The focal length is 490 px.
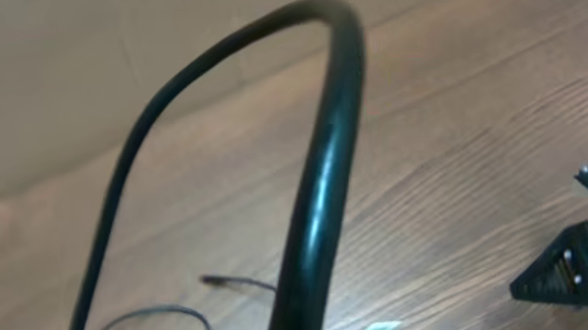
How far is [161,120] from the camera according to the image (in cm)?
71.1

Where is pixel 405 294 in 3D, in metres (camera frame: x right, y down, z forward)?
(0.123, 0.145, 0.551)

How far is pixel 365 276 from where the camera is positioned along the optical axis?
1.851ft

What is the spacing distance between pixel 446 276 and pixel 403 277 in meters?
0.047

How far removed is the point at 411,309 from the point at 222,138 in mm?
336

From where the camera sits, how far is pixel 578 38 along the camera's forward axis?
792 millimetres

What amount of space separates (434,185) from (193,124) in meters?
0.339

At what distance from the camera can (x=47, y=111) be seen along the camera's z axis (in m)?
0.596

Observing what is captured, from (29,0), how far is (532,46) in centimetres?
69.2

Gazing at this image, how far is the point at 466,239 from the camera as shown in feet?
1.939

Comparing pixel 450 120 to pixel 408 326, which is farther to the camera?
pixel 450 120

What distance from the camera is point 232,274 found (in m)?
0.567

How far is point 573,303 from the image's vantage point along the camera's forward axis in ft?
1.358

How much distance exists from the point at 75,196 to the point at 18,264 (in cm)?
11.2

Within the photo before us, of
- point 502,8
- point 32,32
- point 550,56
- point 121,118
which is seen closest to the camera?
point 32,32

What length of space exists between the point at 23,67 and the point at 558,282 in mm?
582

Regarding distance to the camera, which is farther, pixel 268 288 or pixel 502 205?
pixel 502 205

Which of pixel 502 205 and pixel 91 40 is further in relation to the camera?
pixel 502 205

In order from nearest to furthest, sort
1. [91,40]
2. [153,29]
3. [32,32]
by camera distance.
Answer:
[32,32], [91,40], [153,29]

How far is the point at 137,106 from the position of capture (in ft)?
2.195

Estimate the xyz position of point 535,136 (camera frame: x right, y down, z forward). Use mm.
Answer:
(317, -35, 681)

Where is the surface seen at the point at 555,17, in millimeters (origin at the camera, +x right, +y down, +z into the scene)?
(407, -230, 824)

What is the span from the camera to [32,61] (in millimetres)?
544
